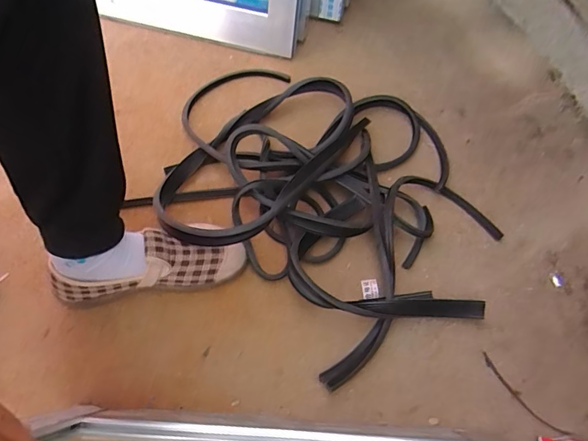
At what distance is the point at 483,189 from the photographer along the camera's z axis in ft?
2.274

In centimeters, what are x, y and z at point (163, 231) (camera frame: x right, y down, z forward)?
(-17.2, 1.5, 57.9)

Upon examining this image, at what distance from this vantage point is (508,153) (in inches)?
29.09

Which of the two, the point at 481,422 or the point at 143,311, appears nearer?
the point at 481,422

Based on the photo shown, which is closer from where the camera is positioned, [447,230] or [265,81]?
[447,230]

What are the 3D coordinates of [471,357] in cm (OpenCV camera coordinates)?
(23.2, 17.9, 57.5)

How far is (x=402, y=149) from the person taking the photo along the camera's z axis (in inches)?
28.83

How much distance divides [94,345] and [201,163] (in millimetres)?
302

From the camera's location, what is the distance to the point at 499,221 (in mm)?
671

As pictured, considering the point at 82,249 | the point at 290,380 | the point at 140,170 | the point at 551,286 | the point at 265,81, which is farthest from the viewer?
the point at 265,81

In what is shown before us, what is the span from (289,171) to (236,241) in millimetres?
144

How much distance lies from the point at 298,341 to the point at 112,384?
0.793 ft

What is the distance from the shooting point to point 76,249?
19.60 inches

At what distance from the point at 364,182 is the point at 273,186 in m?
0.136

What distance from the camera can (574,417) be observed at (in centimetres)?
54.3

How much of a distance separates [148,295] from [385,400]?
343mm

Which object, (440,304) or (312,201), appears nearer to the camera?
(440,304)

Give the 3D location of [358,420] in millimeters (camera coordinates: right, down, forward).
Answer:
(79, 245, 539)

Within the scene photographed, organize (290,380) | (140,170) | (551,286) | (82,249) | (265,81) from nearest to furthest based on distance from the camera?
1. (82,249)
2. (290,380)
3. (551,286)
4. (140,170)
5. (265,81)

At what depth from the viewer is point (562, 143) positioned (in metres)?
0.757

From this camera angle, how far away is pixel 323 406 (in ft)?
1.788

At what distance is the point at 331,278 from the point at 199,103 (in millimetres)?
383

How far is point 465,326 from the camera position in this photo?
0.594 m
